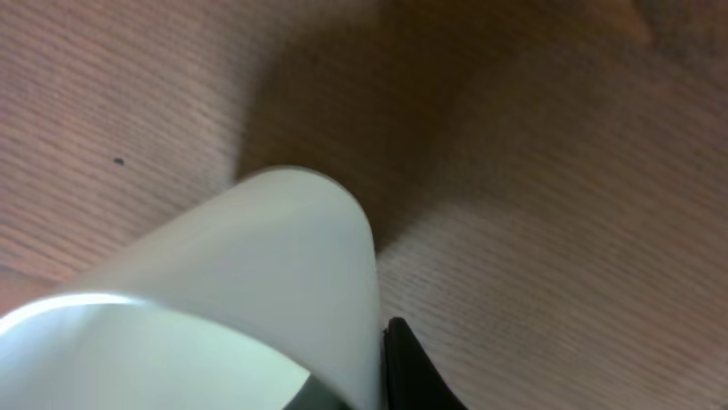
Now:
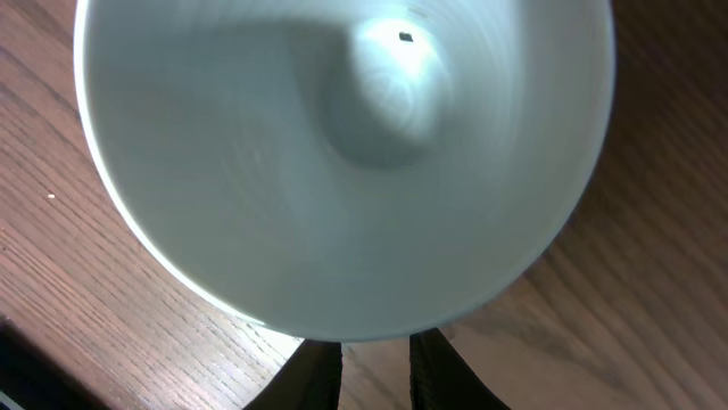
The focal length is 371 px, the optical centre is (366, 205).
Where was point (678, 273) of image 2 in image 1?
[479, 378]
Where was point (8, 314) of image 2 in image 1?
out of view
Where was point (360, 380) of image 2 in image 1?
out of view
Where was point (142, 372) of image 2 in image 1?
out of view
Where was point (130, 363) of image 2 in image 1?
out of view
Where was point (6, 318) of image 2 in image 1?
out of view
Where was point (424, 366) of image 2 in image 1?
on the gripper
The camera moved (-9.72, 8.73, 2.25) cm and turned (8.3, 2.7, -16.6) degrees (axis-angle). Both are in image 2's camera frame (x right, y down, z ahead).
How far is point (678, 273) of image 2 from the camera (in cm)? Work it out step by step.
In image 1: (479, 378)
Lens distortion: small
Without the rotation = (479, 378) rotated by (-8.3, -2.7, 16.6) degrees = (403, 471)
Disparity in x = 403 - 678 = -275 px
Pixels from centre = 403 - 366 = 37 px
Depth = (focal length * move right - pixels from centre * move ahead) / disparity = (371 * (-9.72) - 37 * 2.25) / (-275) = (-3606.12 - 83.25) / (-275) = -3689.37 / (-275) = 13.4 cm
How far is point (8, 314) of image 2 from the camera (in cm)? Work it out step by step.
In image 1: out of view, so can't triangulate
Depth by eye: about 18.9 cm
